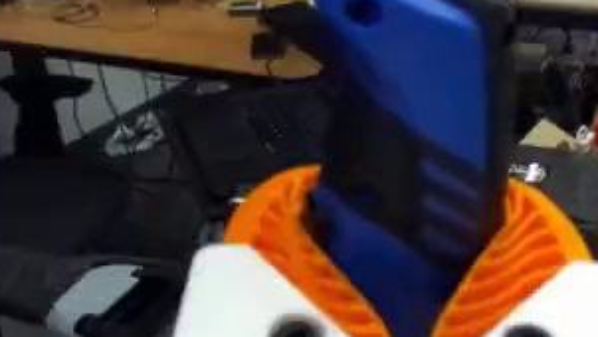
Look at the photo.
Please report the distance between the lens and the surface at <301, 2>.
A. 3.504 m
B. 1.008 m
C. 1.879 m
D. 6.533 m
C. 1.879 m
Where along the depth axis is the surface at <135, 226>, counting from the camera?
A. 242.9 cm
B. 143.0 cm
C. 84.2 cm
A. 242.9 cm
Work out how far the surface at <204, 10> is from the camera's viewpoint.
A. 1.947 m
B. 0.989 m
A. 1.947 m
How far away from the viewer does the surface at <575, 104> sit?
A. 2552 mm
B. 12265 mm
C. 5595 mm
A. 2552 mm
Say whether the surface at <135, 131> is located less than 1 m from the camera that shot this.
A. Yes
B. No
B. No
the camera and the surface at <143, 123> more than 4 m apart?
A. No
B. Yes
A. No
